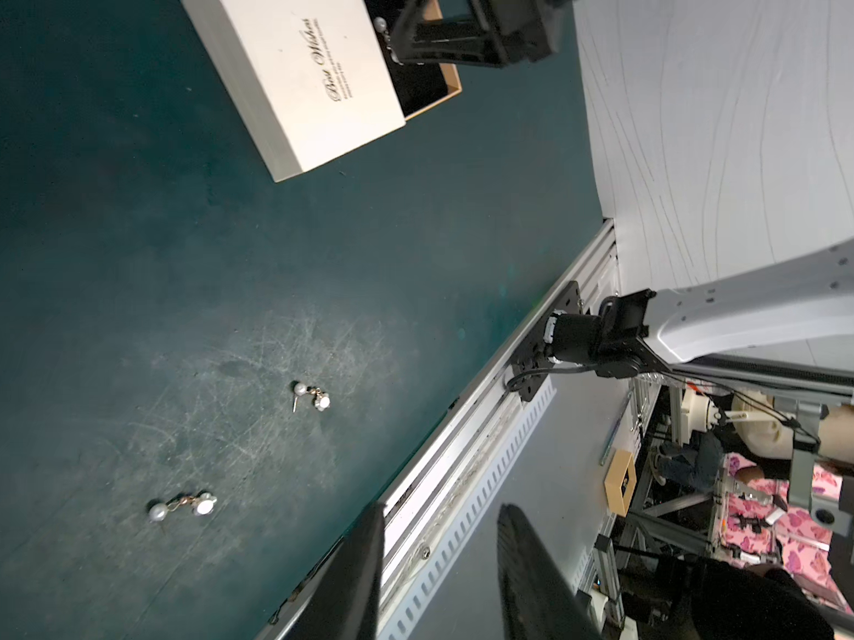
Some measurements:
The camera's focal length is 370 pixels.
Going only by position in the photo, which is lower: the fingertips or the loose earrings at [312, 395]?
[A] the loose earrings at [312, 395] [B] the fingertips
[B]
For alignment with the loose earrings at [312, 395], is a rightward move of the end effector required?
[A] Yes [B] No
[B]
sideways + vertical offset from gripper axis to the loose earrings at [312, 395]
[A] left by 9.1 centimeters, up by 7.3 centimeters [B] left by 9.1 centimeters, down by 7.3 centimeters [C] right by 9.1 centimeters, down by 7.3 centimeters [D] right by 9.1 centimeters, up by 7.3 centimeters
[B]
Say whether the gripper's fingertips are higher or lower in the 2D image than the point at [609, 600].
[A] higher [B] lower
[A]
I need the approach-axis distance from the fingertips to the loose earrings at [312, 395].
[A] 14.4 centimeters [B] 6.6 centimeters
[A]
